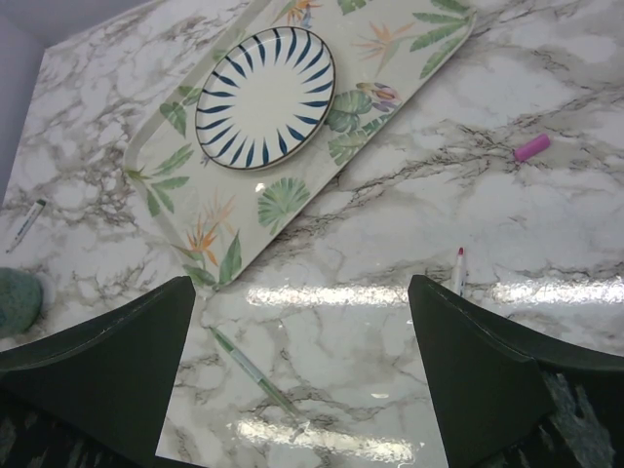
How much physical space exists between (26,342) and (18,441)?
0.66 metres

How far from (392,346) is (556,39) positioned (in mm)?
345

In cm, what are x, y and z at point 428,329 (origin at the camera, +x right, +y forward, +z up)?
(3.7, 12.5, -3.0)

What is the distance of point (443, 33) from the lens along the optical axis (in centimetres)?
42.4

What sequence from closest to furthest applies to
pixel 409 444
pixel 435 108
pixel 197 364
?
pixel 409 444
pixel 435 108
pixel 197 364

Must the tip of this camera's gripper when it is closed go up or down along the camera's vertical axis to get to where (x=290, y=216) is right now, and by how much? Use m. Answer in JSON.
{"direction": "up", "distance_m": 0.042}

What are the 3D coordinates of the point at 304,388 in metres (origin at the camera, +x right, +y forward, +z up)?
(-0.010, 0.389, -0.155)

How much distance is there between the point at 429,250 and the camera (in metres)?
0.38

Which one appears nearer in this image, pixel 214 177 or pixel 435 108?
pixel 435 108

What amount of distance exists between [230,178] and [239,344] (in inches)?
8.13

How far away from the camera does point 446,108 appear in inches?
15.96

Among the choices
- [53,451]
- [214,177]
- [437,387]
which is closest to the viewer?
[53,451]

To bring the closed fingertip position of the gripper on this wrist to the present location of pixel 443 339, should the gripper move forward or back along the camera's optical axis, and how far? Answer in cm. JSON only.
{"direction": "back", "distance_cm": 3.8}

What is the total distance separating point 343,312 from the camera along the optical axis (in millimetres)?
394

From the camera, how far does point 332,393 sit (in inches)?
14.83

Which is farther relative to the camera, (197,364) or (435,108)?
(197,364)

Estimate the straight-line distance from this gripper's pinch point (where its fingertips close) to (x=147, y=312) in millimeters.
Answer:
58

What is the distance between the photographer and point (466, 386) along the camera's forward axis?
9.4 centimetres

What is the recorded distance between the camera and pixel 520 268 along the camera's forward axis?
33.8 centimetres

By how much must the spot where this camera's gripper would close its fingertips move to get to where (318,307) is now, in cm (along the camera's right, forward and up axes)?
(1.0, 25.7, -5.6)

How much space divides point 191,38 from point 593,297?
64.1 centimetres

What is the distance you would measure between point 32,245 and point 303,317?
1.722ft

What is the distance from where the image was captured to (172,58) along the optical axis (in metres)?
0.62

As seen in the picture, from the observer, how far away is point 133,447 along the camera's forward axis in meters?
0.10

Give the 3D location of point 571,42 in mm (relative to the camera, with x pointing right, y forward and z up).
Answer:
(252, 371, 190)

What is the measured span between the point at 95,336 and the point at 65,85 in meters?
0.84

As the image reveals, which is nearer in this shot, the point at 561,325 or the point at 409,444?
the point at 561,325
